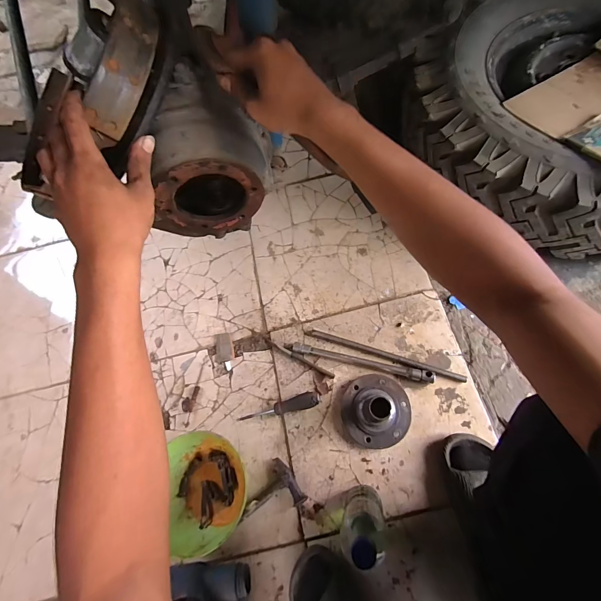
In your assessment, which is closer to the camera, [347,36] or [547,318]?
[547,318]

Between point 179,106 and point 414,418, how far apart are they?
628mm

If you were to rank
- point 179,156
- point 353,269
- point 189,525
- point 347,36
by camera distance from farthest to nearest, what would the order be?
point 347,36
point 353,269
point 189,525
point 179,156

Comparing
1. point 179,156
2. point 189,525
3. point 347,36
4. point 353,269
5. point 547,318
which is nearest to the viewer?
point 547,318

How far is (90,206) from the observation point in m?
0.274

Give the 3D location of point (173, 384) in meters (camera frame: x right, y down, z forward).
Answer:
(-0.275, 0.181, 0.727)

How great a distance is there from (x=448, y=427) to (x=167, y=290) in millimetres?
693

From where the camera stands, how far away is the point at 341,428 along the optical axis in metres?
0.636

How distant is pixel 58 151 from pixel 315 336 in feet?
1.720

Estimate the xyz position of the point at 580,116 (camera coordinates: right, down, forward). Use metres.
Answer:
(0.544, -0.357, 0.571)

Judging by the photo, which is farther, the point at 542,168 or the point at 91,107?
the point at 542,168

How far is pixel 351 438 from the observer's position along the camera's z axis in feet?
2.035

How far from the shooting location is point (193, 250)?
82.5 centimetres

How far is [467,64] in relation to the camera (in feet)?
2.099

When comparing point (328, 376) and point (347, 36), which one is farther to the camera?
point (347, 36)

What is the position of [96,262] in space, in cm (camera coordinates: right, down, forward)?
(-16.9, -3.2, 27.5)

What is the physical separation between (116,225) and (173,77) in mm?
176

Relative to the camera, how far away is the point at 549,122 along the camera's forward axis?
57.5 cm

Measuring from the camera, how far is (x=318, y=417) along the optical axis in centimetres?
65.3

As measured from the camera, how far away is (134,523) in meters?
0.253

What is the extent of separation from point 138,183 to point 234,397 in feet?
1.659

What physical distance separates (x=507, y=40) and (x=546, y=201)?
455 millimetres

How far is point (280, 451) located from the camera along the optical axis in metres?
0.646
